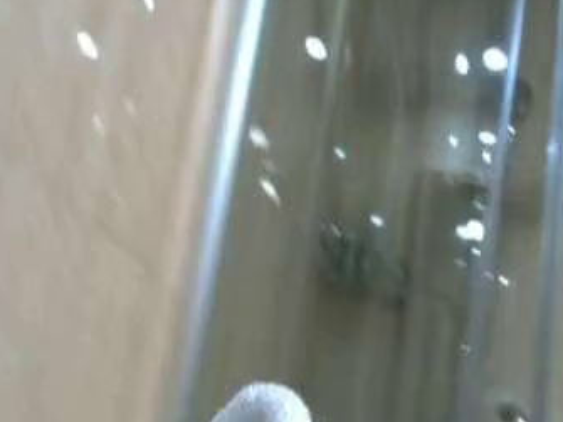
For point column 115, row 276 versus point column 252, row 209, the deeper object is point column 252, row 209.
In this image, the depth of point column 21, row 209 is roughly 0.466 m.
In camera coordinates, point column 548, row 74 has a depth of 0.750 m.
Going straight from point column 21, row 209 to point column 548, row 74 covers 0.654 m.
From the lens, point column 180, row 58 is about 0.694 m away.
